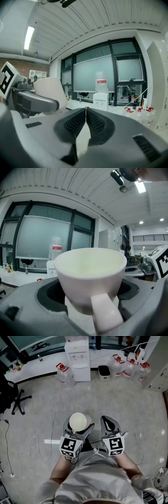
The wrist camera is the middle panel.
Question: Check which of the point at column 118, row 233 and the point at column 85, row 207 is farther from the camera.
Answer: the point at column 118, row 233

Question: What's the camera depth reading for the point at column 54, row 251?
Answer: 85 cm

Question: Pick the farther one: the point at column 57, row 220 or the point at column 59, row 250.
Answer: the point at column 57, row 220

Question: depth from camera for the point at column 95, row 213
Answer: 158 cm

